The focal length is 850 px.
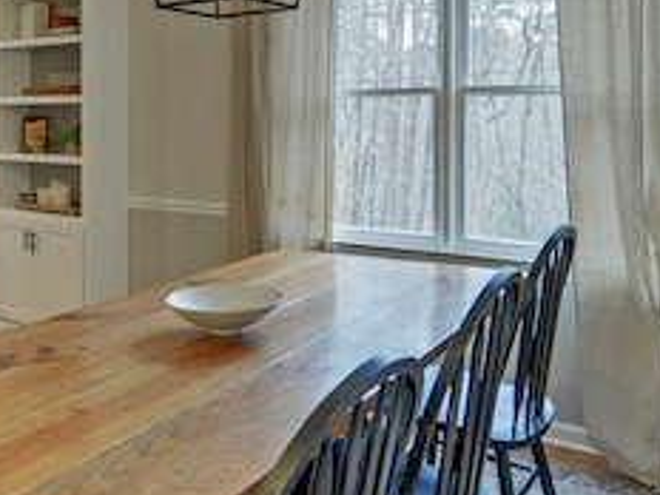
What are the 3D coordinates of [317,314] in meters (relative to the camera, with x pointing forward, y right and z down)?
(2.27, -0.05, 0.18)

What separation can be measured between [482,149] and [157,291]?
1.75m

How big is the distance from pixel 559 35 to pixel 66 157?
2628mm

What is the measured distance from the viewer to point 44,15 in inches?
185

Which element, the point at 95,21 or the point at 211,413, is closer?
the point at 211,413

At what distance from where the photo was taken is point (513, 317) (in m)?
1.88

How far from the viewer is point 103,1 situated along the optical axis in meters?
4.36

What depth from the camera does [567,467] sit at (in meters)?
3.39

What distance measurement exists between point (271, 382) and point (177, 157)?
289 centimetres

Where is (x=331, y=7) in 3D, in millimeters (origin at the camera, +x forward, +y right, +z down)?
(3744, -12, -1053)

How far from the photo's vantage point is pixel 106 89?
4.42 meters

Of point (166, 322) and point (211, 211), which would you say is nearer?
point (166, 322)

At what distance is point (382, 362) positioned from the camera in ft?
3.62

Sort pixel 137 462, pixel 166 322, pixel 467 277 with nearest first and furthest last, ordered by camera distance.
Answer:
1. pixel 137 462
2. pixel 166 322
3. pixel 467 277

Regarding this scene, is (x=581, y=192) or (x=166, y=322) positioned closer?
(x=166, y=322)

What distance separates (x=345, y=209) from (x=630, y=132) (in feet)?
4.18

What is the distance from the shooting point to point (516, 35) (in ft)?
11.8

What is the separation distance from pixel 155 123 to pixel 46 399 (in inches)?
123

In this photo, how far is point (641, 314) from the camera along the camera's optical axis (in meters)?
3.26

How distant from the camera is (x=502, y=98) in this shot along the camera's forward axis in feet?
12.0

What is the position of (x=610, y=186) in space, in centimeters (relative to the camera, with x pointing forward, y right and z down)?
(330, 99, -23)

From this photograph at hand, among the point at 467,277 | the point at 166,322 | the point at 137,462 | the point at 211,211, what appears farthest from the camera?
the point at 211,211

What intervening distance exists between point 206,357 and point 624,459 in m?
2.03
